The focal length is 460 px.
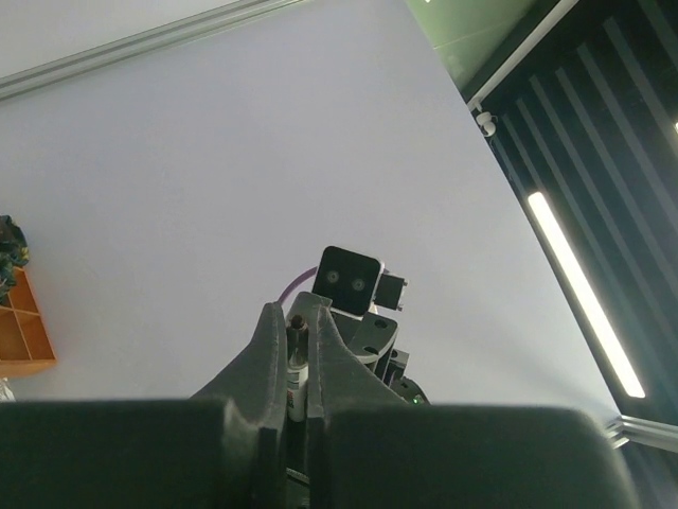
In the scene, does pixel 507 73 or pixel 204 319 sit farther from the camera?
pixel 507 73

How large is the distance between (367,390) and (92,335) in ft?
2.649

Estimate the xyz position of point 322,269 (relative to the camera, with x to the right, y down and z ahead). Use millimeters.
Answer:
(-12, 11, 312)

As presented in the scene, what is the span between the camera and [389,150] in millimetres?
907

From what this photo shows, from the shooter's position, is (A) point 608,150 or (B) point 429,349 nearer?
(B) point 429,349

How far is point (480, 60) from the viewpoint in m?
2.345

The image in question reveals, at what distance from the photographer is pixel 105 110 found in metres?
0.826

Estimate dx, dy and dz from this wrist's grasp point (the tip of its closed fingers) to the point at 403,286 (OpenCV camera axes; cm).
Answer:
(5.6, 0.2, 16.9)

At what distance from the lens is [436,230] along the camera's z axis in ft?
2.925

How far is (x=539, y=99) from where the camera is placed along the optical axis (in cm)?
222.2

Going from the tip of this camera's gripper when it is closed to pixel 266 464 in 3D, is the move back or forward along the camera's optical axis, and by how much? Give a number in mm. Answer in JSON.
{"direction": "back", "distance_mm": 99}

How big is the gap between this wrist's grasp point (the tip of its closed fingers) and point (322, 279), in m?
0.163

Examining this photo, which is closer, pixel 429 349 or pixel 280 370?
pixel 280 370

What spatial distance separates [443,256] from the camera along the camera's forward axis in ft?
2.903

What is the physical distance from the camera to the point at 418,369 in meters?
0.833

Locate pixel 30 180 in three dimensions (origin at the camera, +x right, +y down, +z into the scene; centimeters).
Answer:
(-55.5, -13.2, 77.9)

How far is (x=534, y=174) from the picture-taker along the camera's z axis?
8.080 ft

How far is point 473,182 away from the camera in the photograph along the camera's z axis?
0.921 meters

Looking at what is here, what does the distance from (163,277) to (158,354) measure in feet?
0.446

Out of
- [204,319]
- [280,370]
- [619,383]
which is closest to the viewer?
[280,370]

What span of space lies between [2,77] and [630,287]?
247.6cm

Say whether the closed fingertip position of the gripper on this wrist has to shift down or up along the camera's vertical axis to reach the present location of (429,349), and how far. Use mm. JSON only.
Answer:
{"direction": "down", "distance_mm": 154}

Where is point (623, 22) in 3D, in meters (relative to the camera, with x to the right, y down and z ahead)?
(1.040, -0.849, 1.736)

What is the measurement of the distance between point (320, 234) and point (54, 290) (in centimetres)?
48.0

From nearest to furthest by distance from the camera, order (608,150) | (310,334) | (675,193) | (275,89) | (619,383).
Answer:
(310,334)
(275,89)
(675,193)
(608,150)
(619,383)

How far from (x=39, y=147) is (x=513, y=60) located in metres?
2.073

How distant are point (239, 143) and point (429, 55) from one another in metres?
0.437
